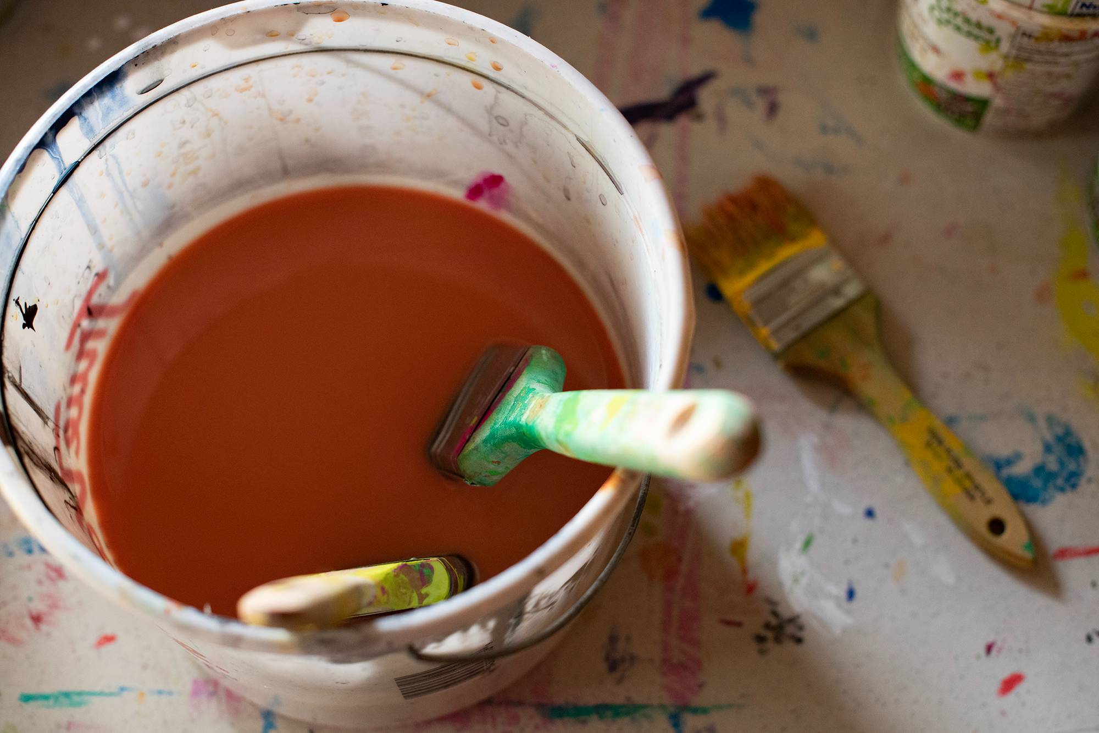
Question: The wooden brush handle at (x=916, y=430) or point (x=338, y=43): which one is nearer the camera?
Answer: point (x=338, y=43)

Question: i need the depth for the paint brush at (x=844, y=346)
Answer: 57.1 centimetres

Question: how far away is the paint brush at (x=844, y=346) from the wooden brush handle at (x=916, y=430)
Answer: 4.2 centimetres

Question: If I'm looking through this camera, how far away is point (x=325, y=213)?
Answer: 55.5 centimetres

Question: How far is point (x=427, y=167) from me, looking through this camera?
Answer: 54.6 centimetres

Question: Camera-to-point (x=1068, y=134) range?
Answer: 62.7 centimetres

